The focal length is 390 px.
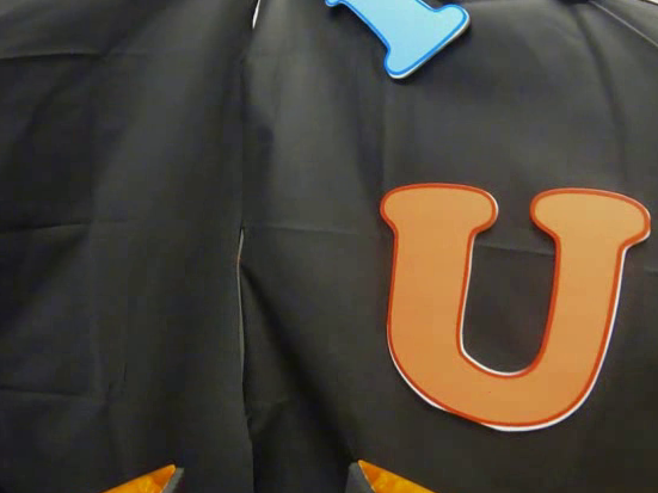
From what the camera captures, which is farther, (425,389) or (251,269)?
(251,269)

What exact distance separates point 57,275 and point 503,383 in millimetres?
645

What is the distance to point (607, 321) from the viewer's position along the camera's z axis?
298 millimetres

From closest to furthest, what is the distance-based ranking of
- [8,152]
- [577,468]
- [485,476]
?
[577,468] < [485,476] < [8,152]

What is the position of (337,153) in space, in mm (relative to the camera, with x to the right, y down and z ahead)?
(15, -152, 534)

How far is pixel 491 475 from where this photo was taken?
344 mm

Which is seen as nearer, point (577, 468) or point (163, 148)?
point (577, 468)

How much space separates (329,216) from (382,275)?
12.0 cm

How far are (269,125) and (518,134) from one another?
37.9cm

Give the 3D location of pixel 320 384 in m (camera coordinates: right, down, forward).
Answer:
(-0.009, 0.225, 0.517)

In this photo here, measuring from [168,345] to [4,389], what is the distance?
1.096 feet

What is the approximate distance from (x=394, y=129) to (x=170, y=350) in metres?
0.52

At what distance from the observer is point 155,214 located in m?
0.56

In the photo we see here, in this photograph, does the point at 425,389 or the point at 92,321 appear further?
the point at 92,321

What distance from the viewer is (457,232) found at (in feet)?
1.40

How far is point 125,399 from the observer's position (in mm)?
535

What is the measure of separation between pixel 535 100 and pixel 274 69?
42.5 centimetres

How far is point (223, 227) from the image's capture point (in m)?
0.61

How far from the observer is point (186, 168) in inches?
22.65

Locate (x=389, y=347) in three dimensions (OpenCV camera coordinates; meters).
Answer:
(0.079, 0.141, 0.460)

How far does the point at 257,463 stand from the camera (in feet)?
1.97

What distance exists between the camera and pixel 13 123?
0.43 meters

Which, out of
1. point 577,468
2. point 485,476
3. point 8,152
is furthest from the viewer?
point 8,152
